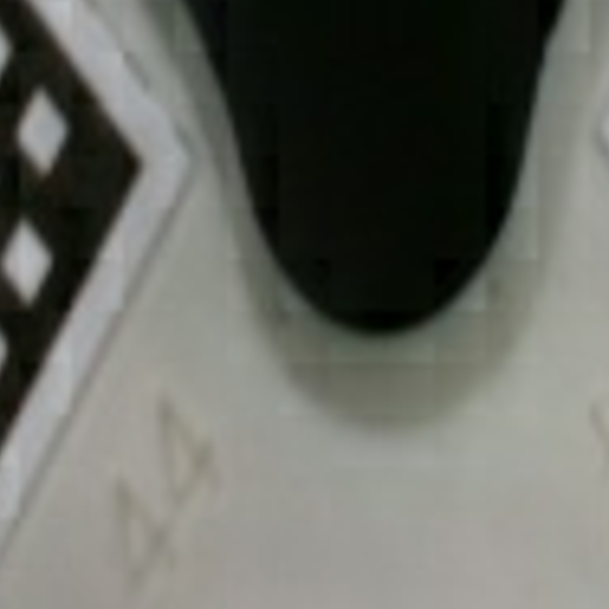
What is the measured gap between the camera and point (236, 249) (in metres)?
0.076

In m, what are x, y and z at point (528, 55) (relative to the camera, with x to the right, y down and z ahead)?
(0.025, -0.016, 0.112)

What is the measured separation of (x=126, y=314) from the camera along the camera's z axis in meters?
0.077

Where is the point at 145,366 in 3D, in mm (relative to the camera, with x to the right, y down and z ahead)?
(-12, 3, 77)

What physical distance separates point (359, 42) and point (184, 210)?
1.64 inches

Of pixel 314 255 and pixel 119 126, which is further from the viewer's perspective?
pixel 314 255

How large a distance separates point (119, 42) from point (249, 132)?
1.60 inches

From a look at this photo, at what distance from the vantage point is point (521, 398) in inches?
2.91

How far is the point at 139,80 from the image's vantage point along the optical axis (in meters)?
0.074

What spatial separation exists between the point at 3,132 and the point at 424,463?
0.109 ft

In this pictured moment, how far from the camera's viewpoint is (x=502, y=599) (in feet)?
0.254

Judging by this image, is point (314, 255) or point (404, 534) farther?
point (314, 255)

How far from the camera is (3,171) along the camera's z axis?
7.5 cm

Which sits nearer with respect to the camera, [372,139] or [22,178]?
[22,178]

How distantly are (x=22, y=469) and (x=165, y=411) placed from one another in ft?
0.036

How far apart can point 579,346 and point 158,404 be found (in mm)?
31

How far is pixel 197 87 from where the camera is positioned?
76 millimetres

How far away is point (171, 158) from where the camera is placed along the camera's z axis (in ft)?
0.246

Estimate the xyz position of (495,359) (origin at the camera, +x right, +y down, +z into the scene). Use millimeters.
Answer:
(14, 2, 72)

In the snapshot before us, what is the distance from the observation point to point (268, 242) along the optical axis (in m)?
0.116
